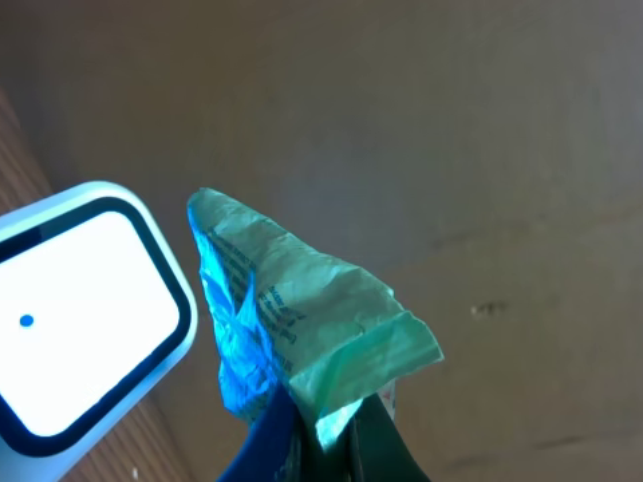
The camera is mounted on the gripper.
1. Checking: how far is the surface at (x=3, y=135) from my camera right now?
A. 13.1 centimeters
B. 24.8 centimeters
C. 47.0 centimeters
B
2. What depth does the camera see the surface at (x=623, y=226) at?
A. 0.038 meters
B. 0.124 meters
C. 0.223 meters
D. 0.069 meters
C
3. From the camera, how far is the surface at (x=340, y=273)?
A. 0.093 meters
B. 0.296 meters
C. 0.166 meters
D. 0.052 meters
A
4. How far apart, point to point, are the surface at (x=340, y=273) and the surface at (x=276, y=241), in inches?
0.7 inches
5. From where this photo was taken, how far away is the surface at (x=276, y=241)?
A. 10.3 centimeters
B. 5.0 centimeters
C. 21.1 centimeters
A
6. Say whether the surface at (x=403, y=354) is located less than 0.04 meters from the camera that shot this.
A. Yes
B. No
B
